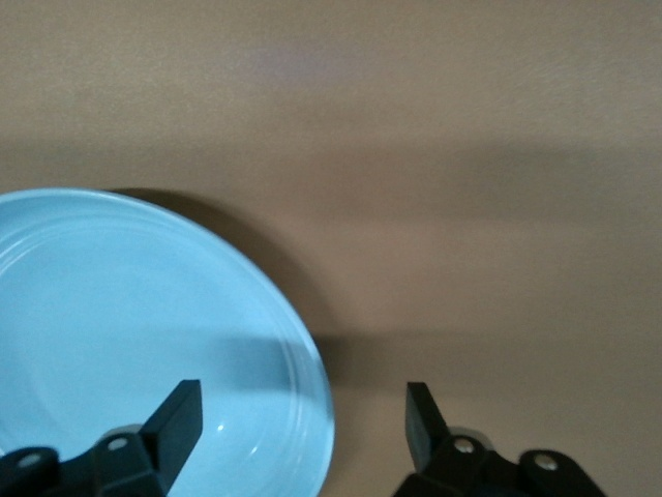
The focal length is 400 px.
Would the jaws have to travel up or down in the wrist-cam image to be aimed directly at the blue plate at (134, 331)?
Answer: Up.
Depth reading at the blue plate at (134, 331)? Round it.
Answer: Approximately 7 in.
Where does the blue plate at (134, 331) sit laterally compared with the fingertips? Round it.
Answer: Left 3 in.
